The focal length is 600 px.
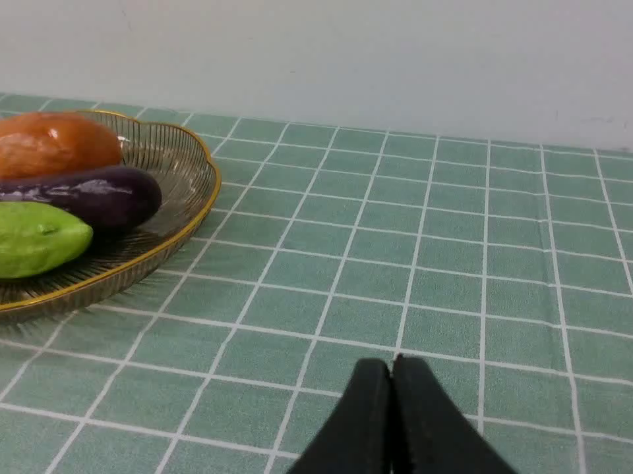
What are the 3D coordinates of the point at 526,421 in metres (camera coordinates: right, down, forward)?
(0.104, 0.092, 0.288)

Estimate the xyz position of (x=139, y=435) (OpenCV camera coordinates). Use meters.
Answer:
(-0.083, 0.094, 0.291)

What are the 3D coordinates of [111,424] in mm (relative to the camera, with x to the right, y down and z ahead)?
(-98, 90, 297)

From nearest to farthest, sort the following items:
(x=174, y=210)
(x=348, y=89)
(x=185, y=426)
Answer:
(x=185, y=426) < (x=174, y=210) < (x=348, y=89)

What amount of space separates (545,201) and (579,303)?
0.409 feet

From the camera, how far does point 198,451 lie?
0.924 ft

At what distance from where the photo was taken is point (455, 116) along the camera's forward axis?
54.9 cm

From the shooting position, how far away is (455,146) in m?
0.544

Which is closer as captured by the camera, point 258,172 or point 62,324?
point 62,324

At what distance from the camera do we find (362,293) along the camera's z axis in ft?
1.224

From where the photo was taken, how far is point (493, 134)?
0.551 meters

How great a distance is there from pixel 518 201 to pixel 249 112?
0.278 metres

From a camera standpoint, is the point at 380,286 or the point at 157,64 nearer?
the point at 380,286

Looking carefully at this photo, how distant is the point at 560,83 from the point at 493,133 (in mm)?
73

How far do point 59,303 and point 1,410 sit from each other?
0.065 m

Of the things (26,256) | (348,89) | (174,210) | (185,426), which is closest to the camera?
(185,426)

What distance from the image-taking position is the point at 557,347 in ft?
1.079

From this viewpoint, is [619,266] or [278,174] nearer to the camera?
[619,266]

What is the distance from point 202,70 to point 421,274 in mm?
319

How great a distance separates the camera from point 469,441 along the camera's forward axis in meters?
0.081

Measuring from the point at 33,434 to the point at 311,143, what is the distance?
340 millimetres

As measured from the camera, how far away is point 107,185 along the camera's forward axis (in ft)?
1.308

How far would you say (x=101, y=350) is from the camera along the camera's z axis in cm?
33.9
